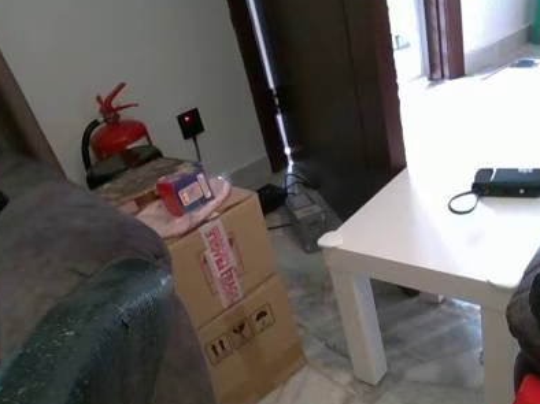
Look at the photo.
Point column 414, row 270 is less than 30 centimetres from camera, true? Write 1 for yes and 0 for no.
0
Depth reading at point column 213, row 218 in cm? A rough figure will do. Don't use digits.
Ninety-eight centimetres.
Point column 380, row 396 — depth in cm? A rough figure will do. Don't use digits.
One hundred five centimetres.
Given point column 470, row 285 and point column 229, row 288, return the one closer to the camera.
Point column 470, row 285.
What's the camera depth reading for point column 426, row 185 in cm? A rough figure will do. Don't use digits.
One hundred three centimetres.
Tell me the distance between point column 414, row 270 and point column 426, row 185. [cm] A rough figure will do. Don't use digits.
Twenty-five centimetres.
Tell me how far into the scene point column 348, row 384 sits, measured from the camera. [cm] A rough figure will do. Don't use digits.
One hundred ten centimetres.
